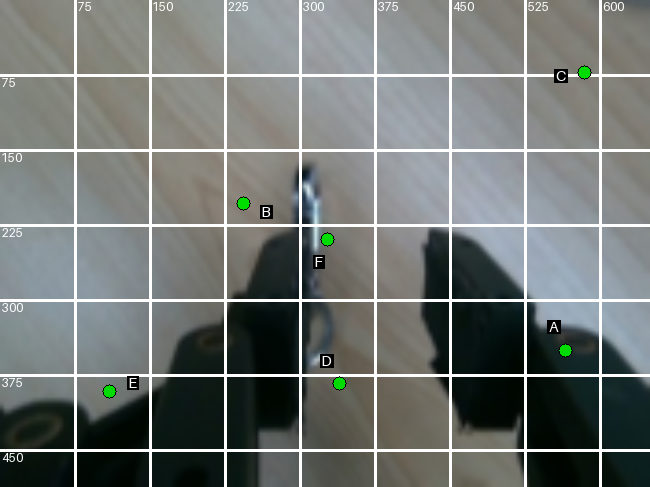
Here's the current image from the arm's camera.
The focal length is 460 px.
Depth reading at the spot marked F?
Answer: About 15.2 centimetres
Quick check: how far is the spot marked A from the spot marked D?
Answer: About 9.2 centimetres
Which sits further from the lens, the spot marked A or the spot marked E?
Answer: The spot marked E
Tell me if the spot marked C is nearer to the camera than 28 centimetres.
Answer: Yes
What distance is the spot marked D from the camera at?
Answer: About 14.8 centimetres
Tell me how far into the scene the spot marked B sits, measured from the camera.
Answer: About 15.4 centimetres
